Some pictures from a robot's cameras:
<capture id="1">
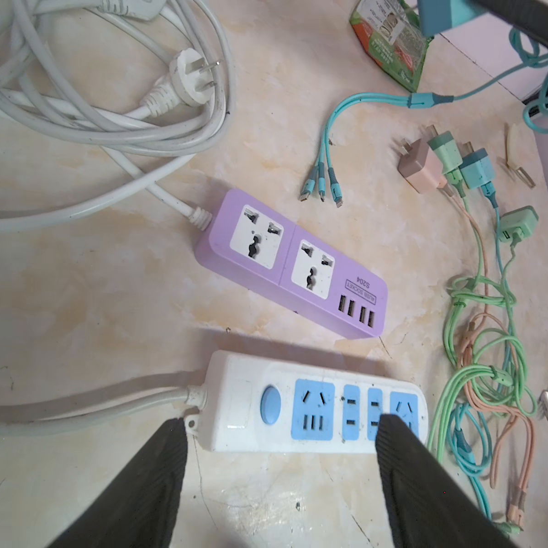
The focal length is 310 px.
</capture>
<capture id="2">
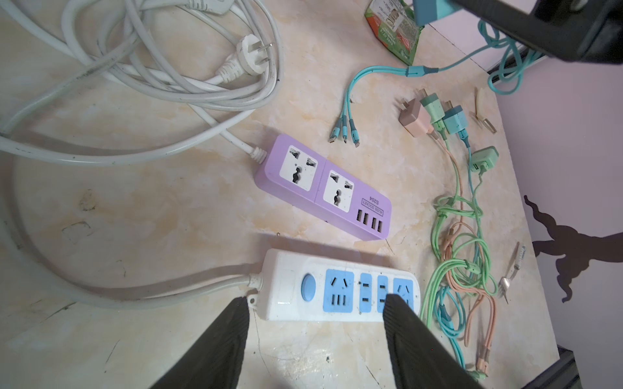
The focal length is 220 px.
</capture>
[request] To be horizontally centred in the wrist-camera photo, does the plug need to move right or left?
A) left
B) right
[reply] A
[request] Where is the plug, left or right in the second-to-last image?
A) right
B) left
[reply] A
